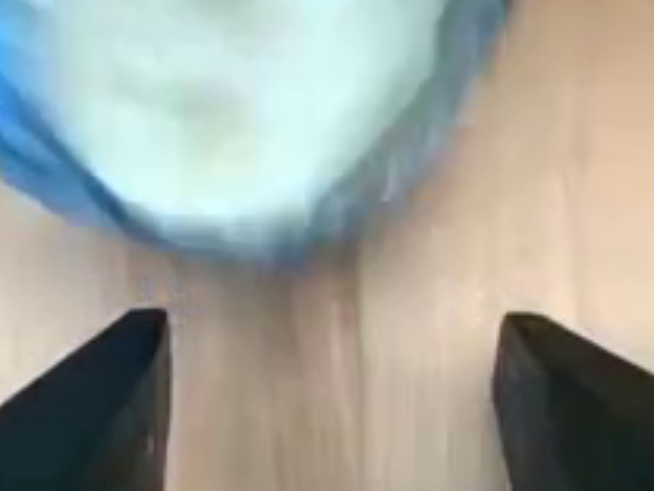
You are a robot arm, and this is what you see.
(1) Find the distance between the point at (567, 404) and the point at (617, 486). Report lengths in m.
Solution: Close to 0.009 m.
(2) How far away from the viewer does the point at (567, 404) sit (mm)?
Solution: I'd say 90 mm.
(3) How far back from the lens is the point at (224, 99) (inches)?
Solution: Looks like 3.7 in.
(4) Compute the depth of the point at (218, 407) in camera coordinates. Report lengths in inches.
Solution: Roughly 4.6 in.
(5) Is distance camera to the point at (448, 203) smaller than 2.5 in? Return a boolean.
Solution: False
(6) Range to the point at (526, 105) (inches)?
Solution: 5.1 in.
